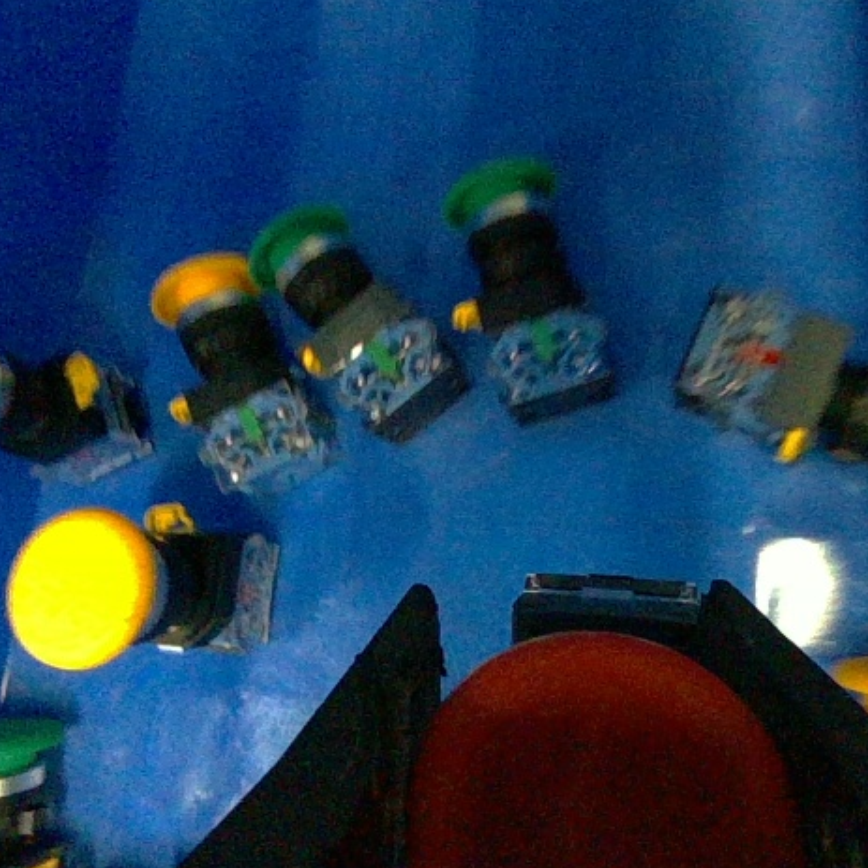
depth of the yellow button @ (x=85, y=572)
Use cm. -> around 17.1cm
gripper aperture needed for the yellow button @ (x=85, y=572), in cm? -> around 3.8cm
